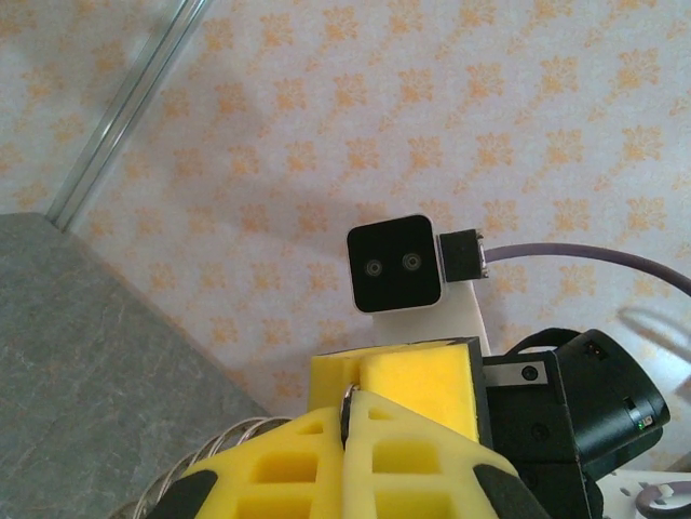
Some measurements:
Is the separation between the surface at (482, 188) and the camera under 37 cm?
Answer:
no
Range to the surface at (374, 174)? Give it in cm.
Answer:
63.6
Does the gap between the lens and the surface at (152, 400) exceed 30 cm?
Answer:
yes
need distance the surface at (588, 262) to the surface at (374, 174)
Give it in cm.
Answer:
33.2
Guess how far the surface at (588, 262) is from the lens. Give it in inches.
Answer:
23.6
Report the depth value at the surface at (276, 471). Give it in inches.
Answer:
2.7
